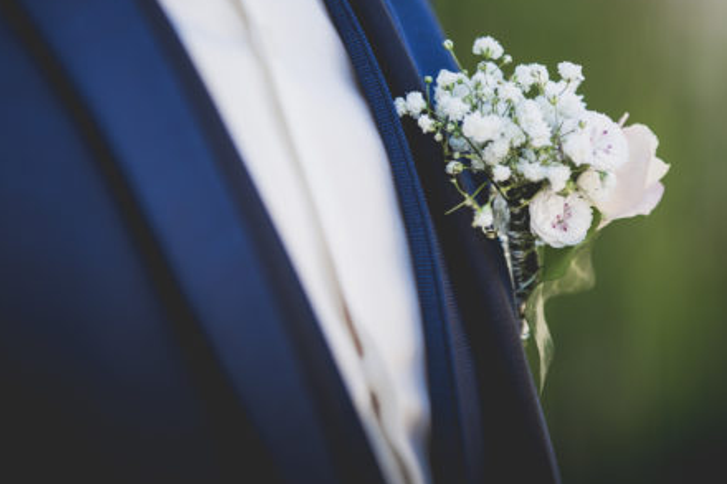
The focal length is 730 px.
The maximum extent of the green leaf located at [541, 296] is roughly 77 millimeters.
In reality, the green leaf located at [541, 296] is 27 millimeters wide.
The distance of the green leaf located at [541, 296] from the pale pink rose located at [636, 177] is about 67 millimeters.
